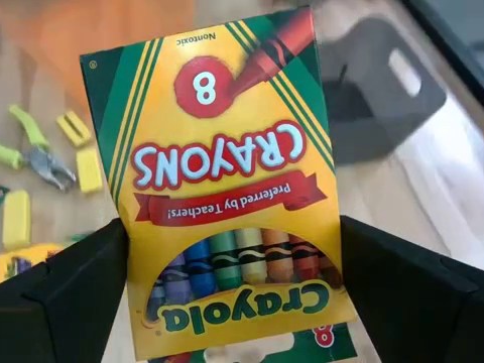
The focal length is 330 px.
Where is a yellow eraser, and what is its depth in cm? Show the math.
Position in the image: (17, 222)
Endpoints: (3, 220), (29, 220)
Size in the image = 29 − 3 = 26 px
Actual size ≈ 2.4 cm
Depth = focal length × actual size ÷ size in the image = 330 × 2.4 ÷ 26 = 30.5 cm
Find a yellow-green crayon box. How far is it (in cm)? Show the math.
Position in the image: (207, 101)
Endpoints: (194, 31), (252, 337)
Size in the image = √((252 − 194)² + (337 − 31)²) = 311 px
Actual size ≈ 9.2 cm
Depth = focal length × actual size ÷ size in the image = 330 × 9.2 ÷ 311 = 9.8 cm
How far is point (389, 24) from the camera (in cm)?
33.9
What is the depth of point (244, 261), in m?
0.10
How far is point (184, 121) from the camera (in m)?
0.10
